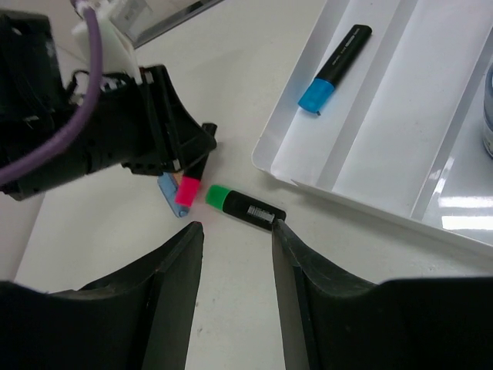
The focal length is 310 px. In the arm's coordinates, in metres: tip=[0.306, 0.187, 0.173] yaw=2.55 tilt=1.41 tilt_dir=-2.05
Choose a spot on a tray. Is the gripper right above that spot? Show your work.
Tray: at (394, 150)
Going straight down, the gripper lands at: (344, 277)
Gap right in the image ≈ 0.064 m
Gap up in the image ≈ 0.098 m
Image right, in the arm's axes = (cos(yaw), sin(yaw)) = (cos(2.55), sin(2.55)) = (-0.830, 0.558)
Image up, in the arm's axes = (-sin(yaw), cos(yaw)) = (-0.558, -0.830)
Move = gap right · image right + gap up · image up = 0.064 · (-0.830, 0.558) + 0.098 · (-0.558, -0.830) = (-0.108, -0.046) m
New position = tip + move = (0.306, 0.187) + (-0.108, -0.046) = (0.198, 0.141) m
Distance to move = √((-0.108)² + (-0.046)²) = 0.117 m
Lined up (within 0.02 m)? 0.117 ≥ 0.02, so no
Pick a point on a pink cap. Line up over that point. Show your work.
Pink cap: at (189, 186)
Going straight down, the gripper lands at: (344, 277)
Gap right in the image ≈ -0.146 m
Gap up in the image ≈ 0.113 m
Image right, in the arm's axes = (cos(yaw), sin(yaw)) = (cos(2.55), sin(2.55)) = (-0.830, 0.558)
Image up, in the arm's axes = (-sin(yaw), cos(yaw)) = (-0.558, -0.830)
Move = gap right · image right + gap up · image up = -0.146 · (-0.830, 0.558) + 0.113 · (-0.558, -0.830) = (0.058, -0.175) m
New position = tip + move = (0.306, 0.187) + (0.058, -0.175) = (0.364, 0.012) m
Distance to move = √(0.058² + (-0.175)²) = 0.184 m
Lined up already (within 0.02 m)? 0.184 ≥ 0.02, so no
